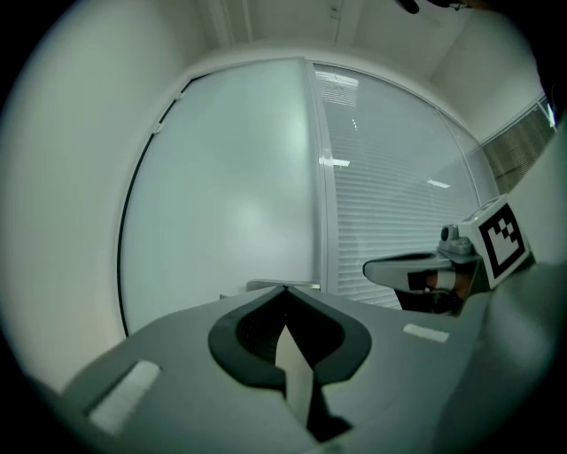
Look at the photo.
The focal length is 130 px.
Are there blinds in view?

Yes, there are white horizontal blinds behind the glass.

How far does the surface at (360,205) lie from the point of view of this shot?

38.2 centimeters

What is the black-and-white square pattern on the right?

It is a fiducial marker, like an AR tag.

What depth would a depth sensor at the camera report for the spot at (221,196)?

38.6 centimeters

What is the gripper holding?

The gripper doesn't appear to be holding anything.

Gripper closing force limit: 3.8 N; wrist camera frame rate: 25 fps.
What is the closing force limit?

3.8 N

